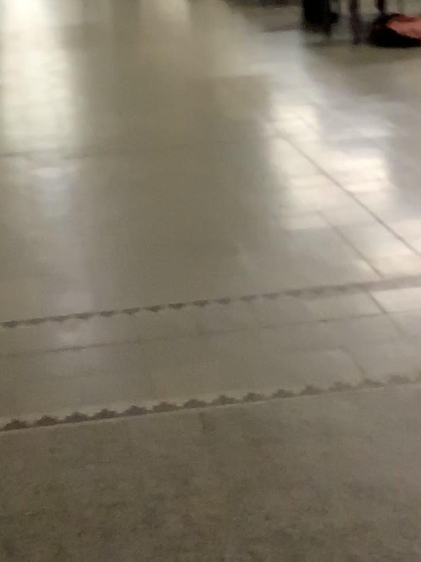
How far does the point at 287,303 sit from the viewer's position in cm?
373

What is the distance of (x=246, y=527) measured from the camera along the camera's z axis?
98.7 inches

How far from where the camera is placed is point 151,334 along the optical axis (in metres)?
3.53

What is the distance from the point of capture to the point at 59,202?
4.90 meters

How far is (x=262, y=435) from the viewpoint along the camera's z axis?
114 inches

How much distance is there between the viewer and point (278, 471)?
107 inches

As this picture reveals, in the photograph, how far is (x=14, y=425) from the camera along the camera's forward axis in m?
2.99

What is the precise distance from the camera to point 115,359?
3367mm

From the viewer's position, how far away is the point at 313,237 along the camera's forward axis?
14.3 ft
